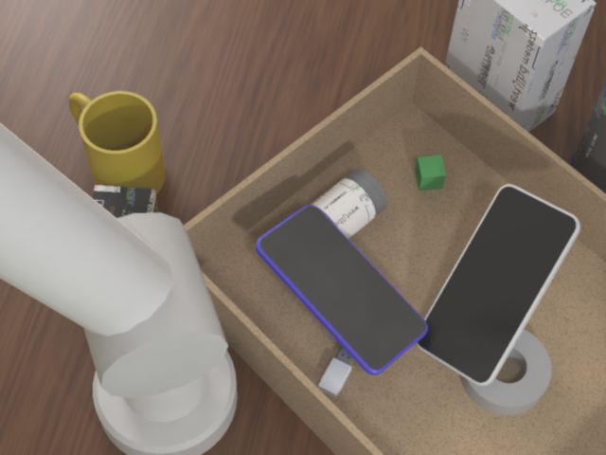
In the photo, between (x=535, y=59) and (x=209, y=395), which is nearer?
(x=209, y=395)

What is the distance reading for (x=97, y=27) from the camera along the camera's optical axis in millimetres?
1043

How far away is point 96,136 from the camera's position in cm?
92.6

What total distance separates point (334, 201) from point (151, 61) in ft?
0.857

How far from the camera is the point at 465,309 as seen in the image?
2.768ft

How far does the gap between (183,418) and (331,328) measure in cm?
13.5

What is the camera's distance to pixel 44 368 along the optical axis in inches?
33.77

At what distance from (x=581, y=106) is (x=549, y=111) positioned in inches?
1.59

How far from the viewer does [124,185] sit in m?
0.909

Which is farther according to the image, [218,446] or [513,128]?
[513,128]

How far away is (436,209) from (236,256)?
0.185 meters

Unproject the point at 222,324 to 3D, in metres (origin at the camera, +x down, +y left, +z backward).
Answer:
(0.079, 0.066, -0.850)

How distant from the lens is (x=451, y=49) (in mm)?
961

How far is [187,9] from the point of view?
3.473 ft

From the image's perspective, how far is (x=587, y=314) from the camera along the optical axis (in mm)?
891

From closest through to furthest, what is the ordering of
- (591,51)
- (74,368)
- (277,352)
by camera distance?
1. (277,352)
2. (74,368)
3. (591,51)

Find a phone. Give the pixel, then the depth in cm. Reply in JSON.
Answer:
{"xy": [342, 289], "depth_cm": 84.3}

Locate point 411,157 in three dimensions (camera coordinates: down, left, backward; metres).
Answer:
(-0.065, -0.101, -0.969)
